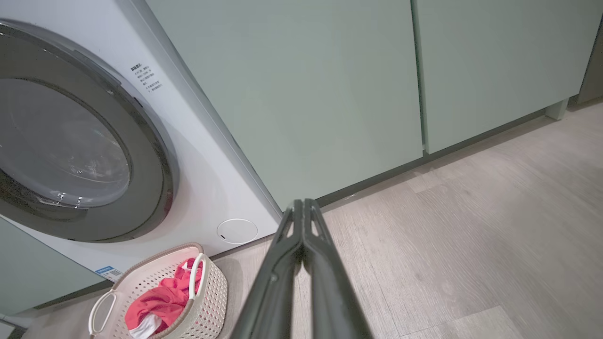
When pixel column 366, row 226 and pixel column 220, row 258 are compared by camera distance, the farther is pixel column 220, row 258.
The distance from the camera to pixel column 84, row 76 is 14.0 in.
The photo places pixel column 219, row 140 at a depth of 19.8 in.
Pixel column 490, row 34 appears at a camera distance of 17.7 in.
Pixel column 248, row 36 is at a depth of 15.7 in.
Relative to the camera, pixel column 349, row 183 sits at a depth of 25.3 in.
